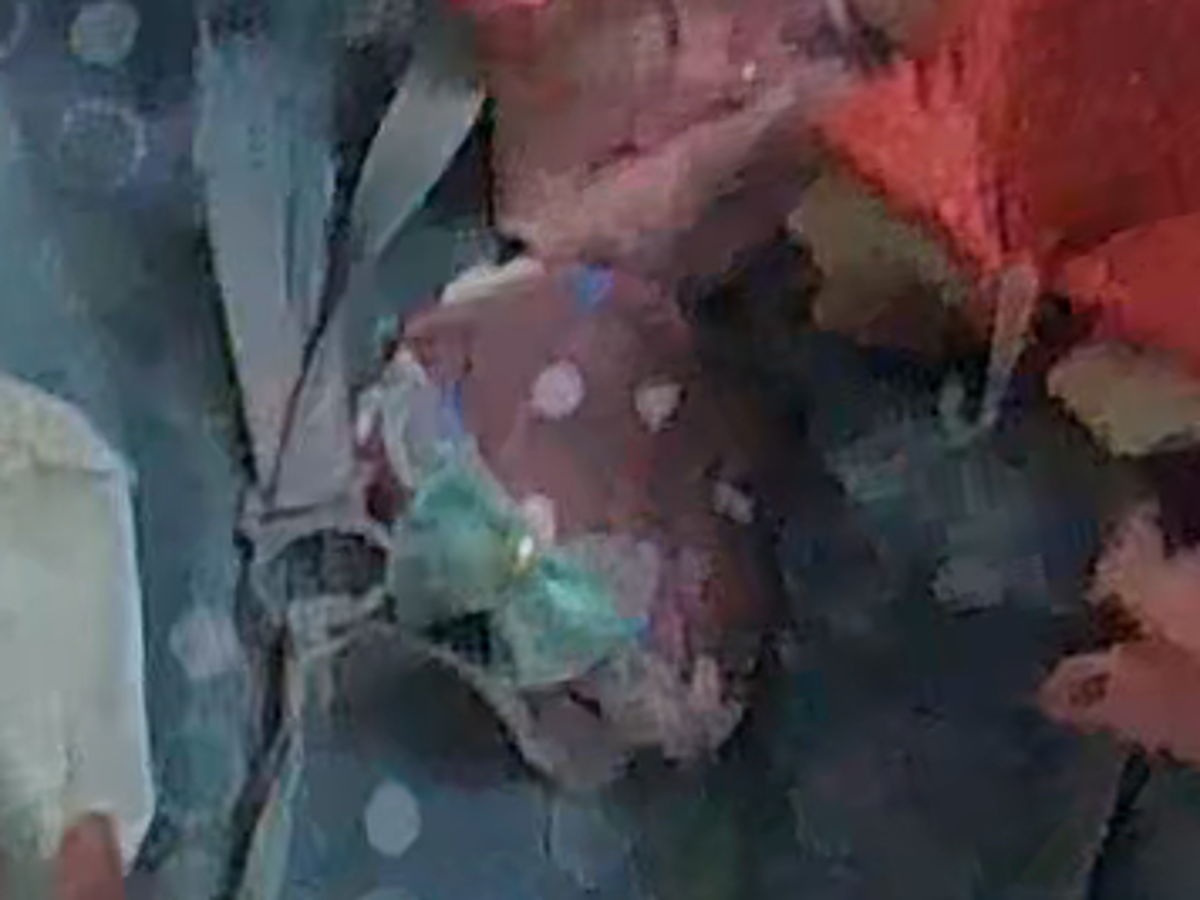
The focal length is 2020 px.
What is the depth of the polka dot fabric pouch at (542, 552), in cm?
53.6
